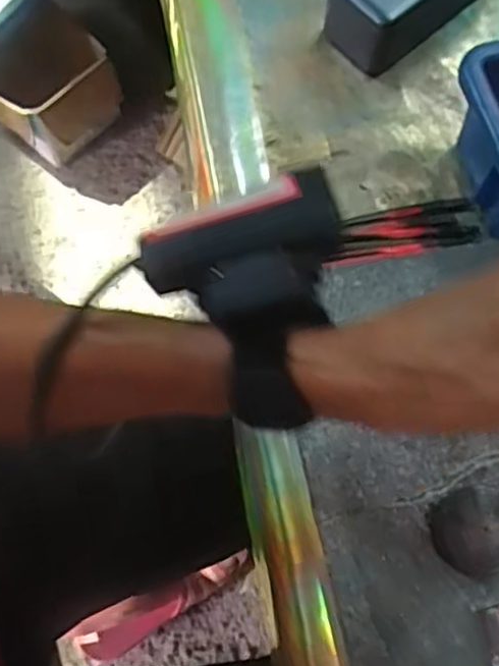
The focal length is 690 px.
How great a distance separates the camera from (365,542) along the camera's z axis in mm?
315

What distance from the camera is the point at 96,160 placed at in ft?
3.39

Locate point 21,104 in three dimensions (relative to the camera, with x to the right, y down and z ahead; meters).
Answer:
(-0.293, -0.295, 0.908)

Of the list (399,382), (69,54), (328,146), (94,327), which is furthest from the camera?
(69,54)

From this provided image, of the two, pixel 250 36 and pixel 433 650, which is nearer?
pixel 433 650

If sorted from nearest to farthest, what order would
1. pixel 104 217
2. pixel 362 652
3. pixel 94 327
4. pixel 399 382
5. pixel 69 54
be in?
pixel 399 382
pixel 94 327
pixel 362 652
pixel 69 54
pixel 104 217

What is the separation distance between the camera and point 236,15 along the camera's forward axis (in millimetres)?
481

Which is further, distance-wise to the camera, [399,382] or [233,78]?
[233,78]

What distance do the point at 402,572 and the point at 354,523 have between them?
1.19 inches

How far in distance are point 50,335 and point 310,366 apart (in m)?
0.10

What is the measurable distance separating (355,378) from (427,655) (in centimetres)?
15.6

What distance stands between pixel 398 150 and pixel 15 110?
64.6 centimetres

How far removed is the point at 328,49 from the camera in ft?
1.54

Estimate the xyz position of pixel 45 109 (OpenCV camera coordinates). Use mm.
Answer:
(-263, -288, 907)

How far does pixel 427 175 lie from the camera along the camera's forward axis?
0.44m

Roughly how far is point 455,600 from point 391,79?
0.33m

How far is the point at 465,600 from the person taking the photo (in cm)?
30.6

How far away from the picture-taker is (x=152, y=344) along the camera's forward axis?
244mm

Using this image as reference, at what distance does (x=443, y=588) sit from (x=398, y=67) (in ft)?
1.11

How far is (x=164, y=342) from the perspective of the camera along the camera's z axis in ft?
0.80

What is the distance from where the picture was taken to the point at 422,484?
0.32 meters

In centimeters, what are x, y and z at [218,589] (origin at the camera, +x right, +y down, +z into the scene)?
(-3.7, 31.2, 84.0)

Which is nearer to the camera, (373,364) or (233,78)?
(373,364)
